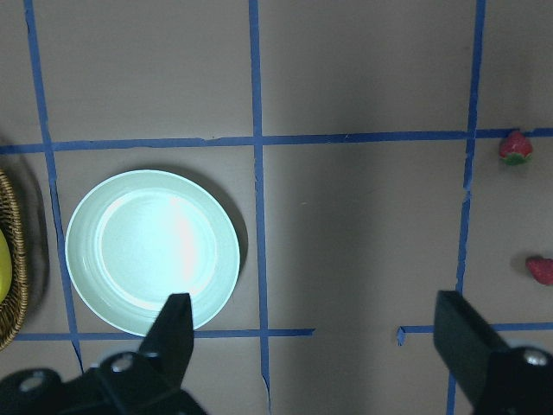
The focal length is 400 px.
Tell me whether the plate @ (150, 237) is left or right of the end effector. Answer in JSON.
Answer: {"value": "left"}
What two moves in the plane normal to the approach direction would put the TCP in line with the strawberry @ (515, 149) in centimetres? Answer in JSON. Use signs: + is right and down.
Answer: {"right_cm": 22.7, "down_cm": -4.2}
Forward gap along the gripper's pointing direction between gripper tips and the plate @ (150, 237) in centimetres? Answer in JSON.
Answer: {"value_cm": 30.1}
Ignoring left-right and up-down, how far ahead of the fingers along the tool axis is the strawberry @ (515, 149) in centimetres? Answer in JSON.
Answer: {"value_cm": 28.7}
